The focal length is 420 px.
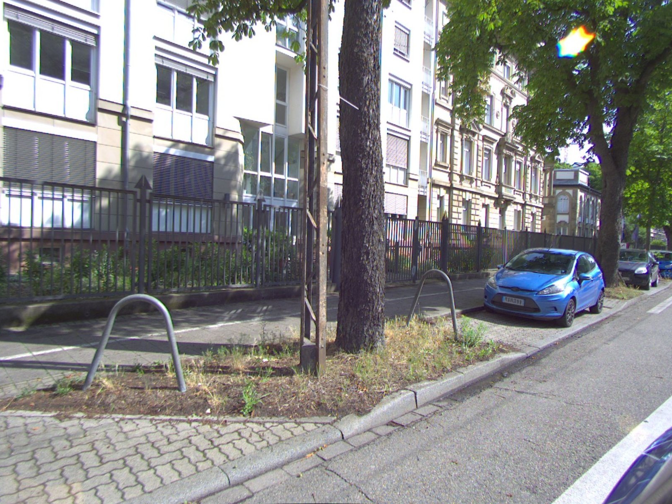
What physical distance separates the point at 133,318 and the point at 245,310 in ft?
6.04

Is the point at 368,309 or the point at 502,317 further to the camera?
the point at 502,317

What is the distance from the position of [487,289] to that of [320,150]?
638cm

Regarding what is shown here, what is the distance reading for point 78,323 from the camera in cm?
609

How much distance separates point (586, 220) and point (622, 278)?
40.9 meters

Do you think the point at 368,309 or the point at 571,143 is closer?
the point at 368,309

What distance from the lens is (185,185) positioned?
538 inches

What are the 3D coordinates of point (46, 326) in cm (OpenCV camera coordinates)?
(-412, 102, 580)

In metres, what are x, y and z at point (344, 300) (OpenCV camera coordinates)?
(0.09, 0.55, 4.95)

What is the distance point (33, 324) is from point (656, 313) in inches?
505

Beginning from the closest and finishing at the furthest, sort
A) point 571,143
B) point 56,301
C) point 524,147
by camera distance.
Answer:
point 56,301 < point 571,143 < point 524,147

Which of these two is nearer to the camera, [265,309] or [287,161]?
[265,309]

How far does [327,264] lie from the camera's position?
4.20m

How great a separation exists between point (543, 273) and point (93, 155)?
39.1 ft

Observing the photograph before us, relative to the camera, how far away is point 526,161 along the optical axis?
3523 centimetres

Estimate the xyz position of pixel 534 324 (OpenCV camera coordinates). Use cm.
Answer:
(388, 136, 831)

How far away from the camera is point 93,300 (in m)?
6.45

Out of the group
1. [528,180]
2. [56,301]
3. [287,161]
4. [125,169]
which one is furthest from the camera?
[528,180]

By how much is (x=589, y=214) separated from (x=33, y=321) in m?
56.3

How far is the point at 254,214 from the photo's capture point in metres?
8.73

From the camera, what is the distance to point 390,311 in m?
8.15

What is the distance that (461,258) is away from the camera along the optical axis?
16.0 m

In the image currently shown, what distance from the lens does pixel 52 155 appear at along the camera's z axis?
1093 cm
